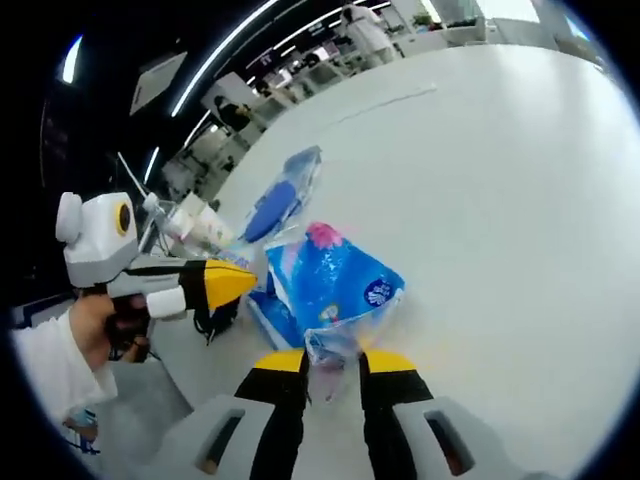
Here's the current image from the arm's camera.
- point (x=248, y=217) depth value: 13.4 in
- point (x=254, y=156) vs point (x=451, y=315) nearer: point (x=451, y=315)
- depth reading for point (x=186, y=206): 64.4 in
- distant one of point (x=251, y=362), point (x=220, y=281): point (x=251, y=362)
- point (x=505, y=202) camera range: 4.9 in
- d(point (x=186, y=206), point (x=505, y=202)): 85.2 in
- straight-line distance point (x=451, y=315) to point (x=220, y=281): 6.5 in
